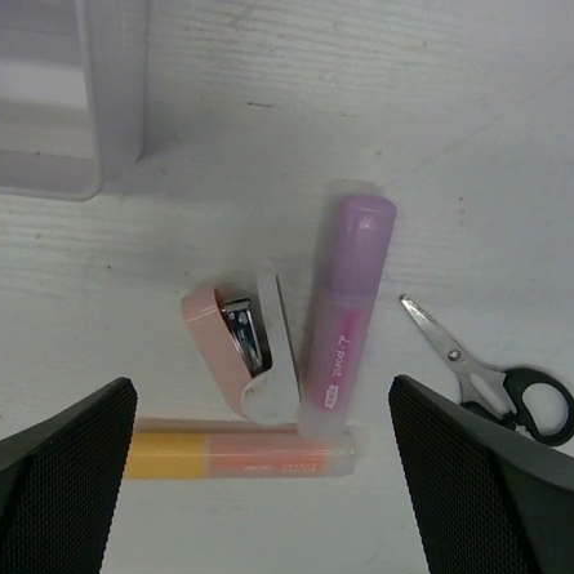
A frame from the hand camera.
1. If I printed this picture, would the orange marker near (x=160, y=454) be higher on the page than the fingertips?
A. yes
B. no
B.
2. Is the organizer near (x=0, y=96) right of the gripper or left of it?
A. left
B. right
A.
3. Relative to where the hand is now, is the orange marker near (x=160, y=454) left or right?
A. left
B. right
A.
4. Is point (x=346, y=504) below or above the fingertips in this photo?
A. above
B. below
B.
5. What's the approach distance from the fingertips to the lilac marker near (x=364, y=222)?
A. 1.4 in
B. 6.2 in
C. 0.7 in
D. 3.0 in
D.
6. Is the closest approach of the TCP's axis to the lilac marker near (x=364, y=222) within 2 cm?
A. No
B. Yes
A.
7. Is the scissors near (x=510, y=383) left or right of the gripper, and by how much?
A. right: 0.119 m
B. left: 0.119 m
A.
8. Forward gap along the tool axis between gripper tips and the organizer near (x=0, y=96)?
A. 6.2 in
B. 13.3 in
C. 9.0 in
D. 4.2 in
D.
